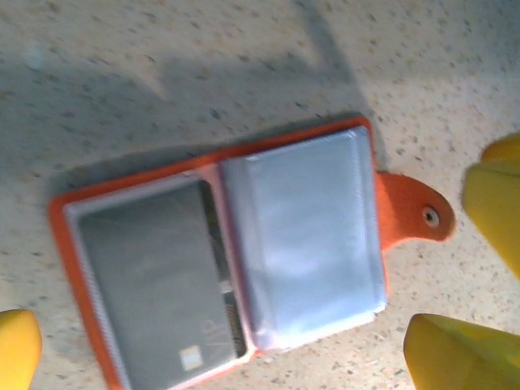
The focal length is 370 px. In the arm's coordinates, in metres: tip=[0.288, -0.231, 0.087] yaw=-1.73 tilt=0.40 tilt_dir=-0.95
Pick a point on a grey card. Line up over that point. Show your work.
Grey card: pixel (161, 287)
Going straight down, the gripper lands at: (177, 251)
Gap right in the image ≈ -0.007 m
Gap up in the image ≈ -0.015 m
Image right, in the arm's axes = (cos(yaw), sin(yaw)) = (cos(-1.73), sin(-1.73)) = (-0.159, -0.987)
Image up, in the arm's axes = (-sin(yaw), cos(yaw)) = (0.987, -0.159)
Move = gap right * image right + gap up * image up = -0.007 * (-0.159, -0.987) + (-0.015) * (0.987, -0.159) = (-0.014, 0.009) m
Goal = tip + move = (0.288, -0.231) + (-0.014, 0.009) = (0.274, -0.222) m
Length of the move = sqrt((-0.014)^2 + 0.009^2) = 0.017 m
Lined up already (within 0.02 m)? 0.017 < 0.02, so yes
